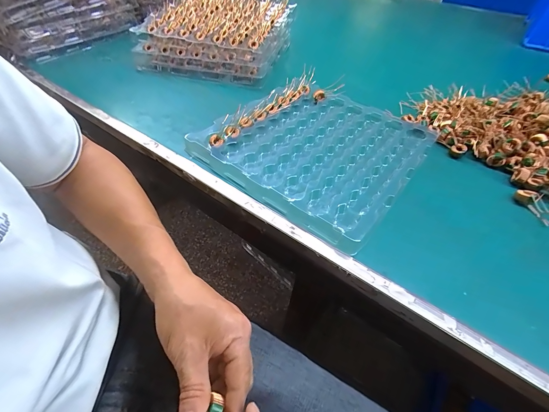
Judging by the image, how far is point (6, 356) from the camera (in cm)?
18.1

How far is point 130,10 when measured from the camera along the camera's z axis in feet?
2.27

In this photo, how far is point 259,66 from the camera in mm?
531

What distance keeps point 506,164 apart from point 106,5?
2.940 feet

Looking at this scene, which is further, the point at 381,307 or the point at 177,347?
the point at 381,307

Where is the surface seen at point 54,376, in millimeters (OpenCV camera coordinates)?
(-175, 136, 212)

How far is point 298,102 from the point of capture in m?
0.49

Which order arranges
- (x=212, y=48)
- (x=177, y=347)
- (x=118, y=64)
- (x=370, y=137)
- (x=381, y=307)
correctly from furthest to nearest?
1. (x=118, y=64)
2. (x=212, y=48)
3. (x=370, y=137)
4. (x=381, y=307)
5. (x=177, y=347)

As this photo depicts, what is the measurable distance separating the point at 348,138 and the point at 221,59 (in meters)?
0.32

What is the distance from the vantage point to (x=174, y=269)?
0.25 metres

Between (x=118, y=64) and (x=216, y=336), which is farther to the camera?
(x=118, y=64)

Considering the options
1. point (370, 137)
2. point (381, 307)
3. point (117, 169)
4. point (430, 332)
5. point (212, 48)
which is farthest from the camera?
point (212, 48)

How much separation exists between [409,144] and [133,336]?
455 mm

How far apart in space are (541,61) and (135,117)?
1.09 m

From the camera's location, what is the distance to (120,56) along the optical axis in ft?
2.01

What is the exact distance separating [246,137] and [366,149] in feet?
0.61

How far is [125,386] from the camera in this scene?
25.0 centimetres

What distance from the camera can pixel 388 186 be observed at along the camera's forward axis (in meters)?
0.34

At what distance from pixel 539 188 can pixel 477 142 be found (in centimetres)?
10.0

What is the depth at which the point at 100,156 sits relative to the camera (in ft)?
1.09

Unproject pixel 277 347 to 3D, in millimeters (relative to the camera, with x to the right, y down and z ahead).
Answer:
(4, 168, 317)

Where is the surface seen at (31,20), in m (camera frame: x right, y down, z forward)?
(-0.503, -0.386, 0.551)

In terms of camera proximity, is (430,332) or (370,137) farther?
(370,137)
